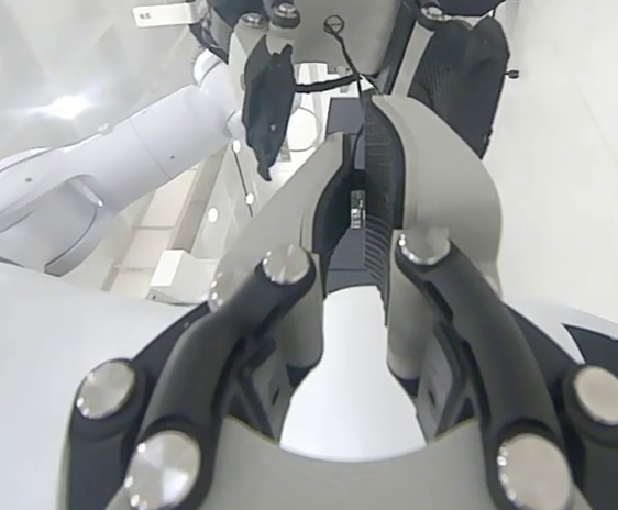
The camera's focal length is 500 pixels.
The real-world distance between the surface at <150, 78> and the surface at <105, 80> is approximately 0.8 metres.
The real-world distance between the surface at <556, 118> and the surface at <610, 307> is approximately 0.9 metres.
The real-world distance between the surface at <24, 41> and the surface at <186, 345> is approximately 6.4 metres.
Looking through the camera, the surface at <24, 41> is about 5.2 metres away.
